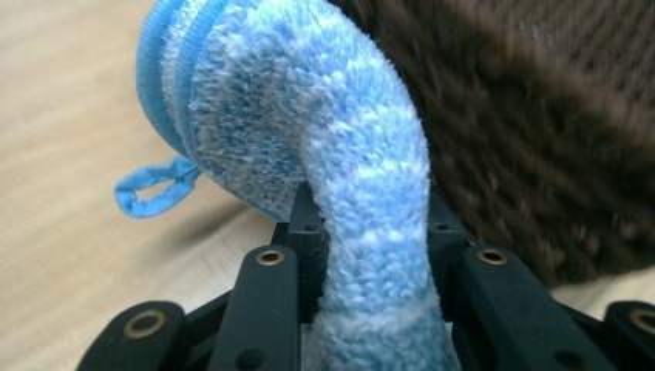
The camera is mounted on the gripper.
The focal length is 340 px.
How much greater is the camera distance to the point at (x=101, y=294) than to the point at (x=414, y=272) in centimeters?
8.8
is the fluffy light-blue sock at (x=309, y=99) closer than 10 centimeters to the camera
Yes.
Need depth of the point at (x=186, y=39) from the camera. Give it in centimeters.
8.1
